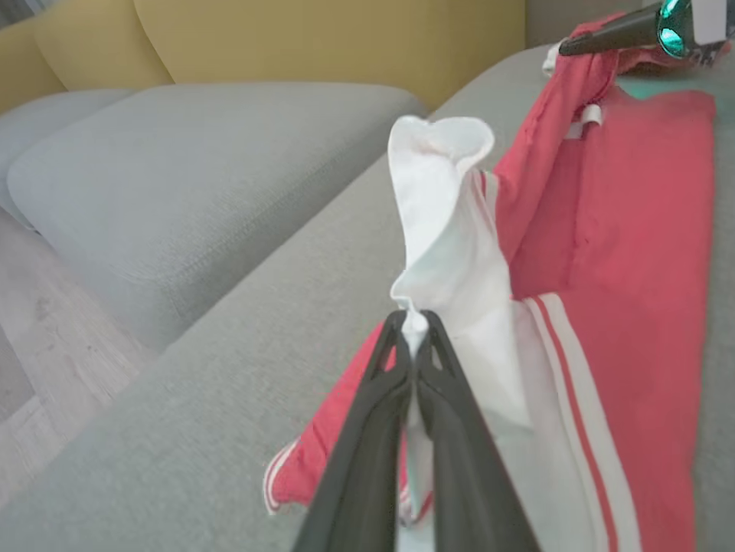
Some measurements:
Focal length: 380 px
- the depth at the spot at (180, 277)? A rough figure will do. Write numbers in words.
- four hundred forty-eight millimetres
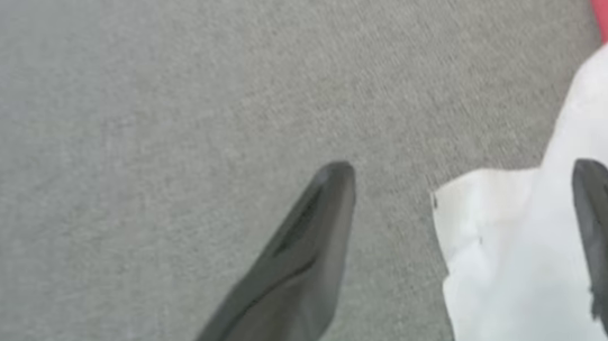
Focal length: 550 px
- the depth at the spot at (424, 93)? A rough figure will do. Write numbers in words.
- one hundred eighty-six millimetres
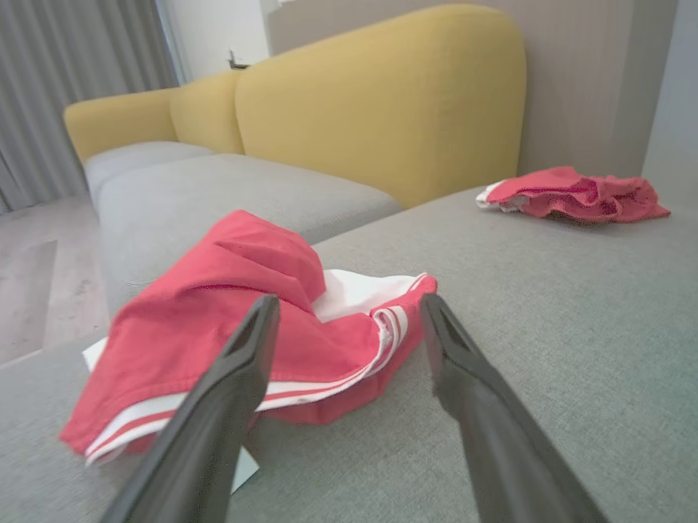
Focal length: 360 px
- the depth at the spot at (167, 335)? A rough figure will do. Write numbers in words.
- one hundred sixty-two millimetres
